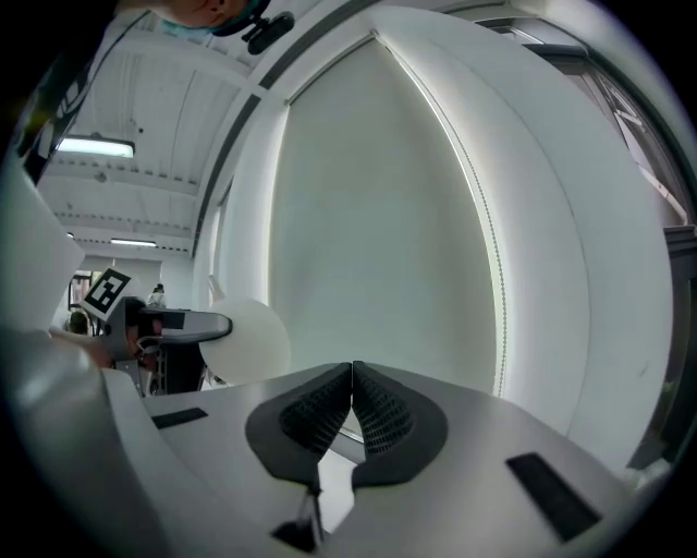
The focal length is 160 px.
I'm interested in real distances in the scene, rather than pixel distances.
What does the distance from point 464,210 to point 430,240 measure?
82 millimetres

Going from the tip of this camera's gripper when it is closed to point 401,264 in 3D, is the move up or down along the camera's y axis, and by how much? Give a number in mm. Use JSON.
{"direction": "up", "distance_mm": 82}

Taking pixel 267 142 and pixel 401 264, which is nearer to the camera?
pixel 401 264

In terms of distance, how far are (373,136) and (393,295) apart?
43.6 centimetres

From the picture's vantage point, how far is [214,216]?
1932mm

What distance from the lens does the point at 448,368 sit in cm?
24.9

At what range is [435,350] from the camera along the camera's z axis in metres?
0.268

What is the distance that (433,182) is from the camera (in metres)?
0.280

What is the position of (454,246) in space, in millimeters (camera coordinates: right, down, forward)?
(183, -56, 258)

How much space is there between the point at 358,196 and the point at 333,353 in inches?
16.48

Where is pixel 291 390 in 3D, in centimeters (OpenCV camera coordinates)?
(-2.8, 5.2, 6.6)

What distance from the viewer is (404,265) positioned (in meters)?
0.315

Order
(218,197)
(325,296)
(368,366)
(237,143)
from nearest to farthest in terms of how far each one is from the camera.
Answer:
(368,366) → (325,296) → (237,143) → (218,197)

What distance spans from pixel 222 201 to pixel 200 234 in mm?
1186

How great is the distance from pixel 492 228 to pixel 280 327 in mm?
354

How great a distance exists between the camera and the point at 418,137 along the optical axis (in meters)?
0.294

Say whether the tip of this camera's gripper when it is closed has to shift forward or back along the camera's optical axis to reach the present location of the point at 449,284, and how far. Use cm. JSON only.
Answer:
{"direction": "forward", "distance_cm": 15.5}

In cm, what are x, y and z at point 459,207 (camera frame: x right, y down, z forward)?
(19.6, -12.9, 25.2)

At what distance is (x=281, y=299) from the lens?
0.608 metres

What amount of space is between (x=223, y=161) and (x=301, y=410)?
2489mm

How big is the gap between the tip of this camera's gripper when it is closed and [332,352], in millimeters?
354

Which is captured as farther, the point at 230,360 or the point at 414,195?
the point at 414,195

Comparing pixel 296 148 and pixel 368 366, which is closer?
pixel 368 366

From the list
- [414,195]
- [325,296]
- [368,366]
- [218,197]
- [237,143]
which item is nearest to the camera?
[368,366]

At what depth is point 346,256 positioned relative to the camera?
0.408 meters

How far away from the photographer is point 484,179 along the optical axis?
0.212m

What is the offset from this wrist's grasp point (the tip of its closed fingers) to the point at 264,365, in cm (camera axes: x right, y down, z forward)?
(-9.5, 5.0, 6.3)
